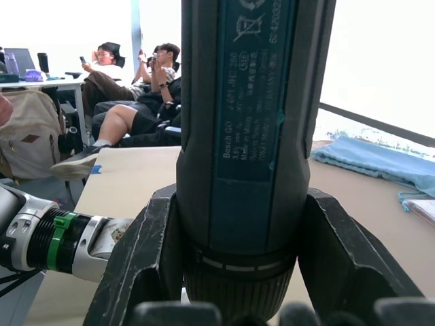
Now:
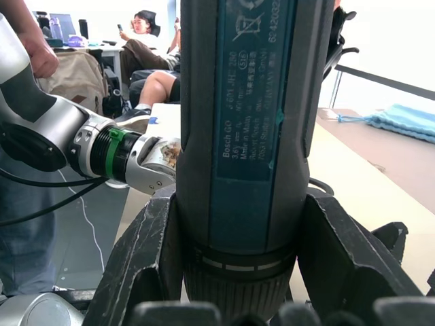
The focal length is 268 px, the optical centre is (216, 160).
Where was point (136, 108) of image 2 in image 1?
[95, 145]
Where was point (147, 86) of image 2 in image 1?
[107, 121]
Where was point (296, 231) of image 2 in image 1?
on the gripper
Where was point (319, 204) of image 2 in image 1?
on the gripper
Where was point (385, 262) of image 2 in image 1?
on the gripper
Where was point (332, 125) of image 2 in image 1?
hidden
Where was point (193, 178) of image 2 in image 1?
on the gripper
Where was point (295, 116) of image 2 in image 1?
on the gripper
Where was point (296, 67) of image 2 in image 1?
on the gripper
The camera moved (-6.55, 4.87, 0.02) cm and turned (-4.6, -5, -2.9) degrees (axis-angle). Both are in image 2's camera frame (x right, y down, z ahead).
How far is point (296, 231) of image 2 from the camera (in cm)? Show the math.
Match in image 1: it moves with the camera, so can't triangulate
Depth by eye ~ 7.6 cm
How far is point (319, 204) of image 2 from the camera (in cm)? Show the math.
Match in image 1: it moves with the camera, so can't triangulate
Depth by eye ~ 7.2 cm
